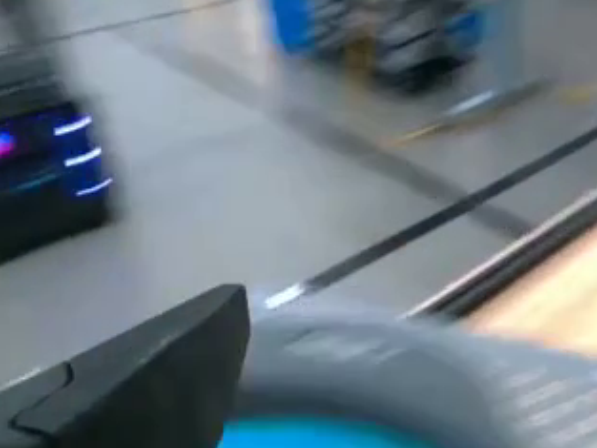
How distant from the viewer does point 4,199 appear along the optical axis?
220.9cm

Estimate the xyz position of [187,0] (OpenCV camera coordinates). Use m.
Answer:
(-0.769, -1.601, 4.586)

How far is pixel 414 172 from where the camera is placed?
8.290 ft

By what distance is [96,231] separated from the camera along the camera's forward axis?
2.415 metres

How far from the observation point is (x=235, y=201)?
8.152ft

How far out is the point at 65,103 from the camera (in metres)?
2.215

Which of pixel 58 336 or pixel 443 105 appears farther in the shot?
pixel 443 105

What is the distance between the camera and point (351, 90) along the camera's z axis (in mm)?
3328

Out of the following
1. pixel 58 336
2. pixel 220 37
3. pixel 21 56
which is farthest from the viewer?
pixel 220 37

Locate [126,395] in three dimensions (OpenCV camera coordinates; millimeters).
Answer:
(-19, 20, 75)

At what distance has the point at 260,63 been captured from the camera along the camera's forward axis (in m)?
3.767

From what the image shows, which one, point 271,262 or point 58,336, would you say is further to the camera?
point 271,262

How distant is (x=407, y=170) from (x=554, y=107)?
971 mm

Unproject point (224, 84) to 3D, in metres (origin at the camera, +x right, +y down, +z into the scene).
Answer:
(-0.396, -0.776, 3.541)

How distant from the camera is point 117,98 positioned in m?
3.483

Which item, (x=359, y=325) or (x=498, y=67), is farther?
(x=498, y=67)

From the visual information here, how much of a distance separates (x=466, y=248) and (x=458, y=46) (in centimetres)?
173.7

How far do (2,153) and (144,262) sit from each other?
555mm

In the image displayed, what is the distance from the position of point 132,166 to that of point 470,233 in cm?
150.1

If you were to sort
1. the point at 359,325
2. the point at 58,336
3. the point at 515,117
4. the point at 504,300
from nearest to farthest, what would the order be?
the point at 359,325, the point at 504,300, the point at 58,336, the point at 515,117

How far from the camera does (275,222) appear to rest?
233.3 cm

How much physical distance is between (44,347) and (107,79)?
220.0 centimetres

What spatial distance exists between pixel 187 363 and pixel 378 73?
3.333 meters
